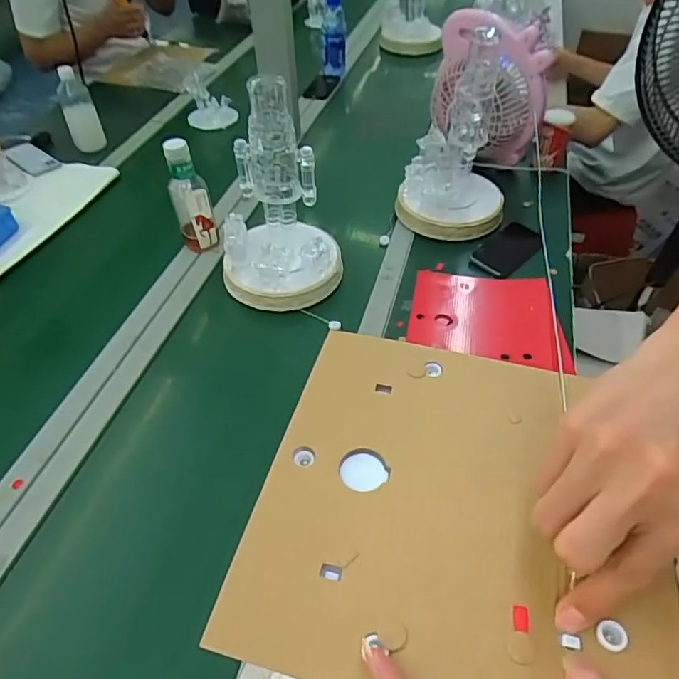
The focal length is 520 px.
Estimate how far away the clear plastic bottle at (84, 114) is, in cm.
126.8
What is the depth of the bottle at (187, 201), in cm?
96.0
